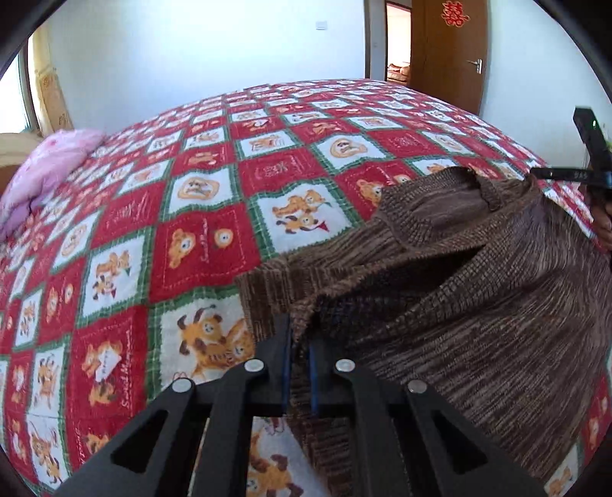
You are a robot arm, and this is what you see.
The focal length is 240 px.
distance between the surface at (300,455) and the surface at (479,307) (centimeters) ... 13
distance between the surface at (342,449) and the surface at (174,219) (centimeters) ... 22
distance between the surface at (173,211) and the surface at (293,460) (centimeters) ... 23
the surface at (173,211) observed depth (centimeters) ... 20
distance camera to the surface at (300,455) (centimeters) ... 8
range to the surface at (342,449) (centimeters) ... 8
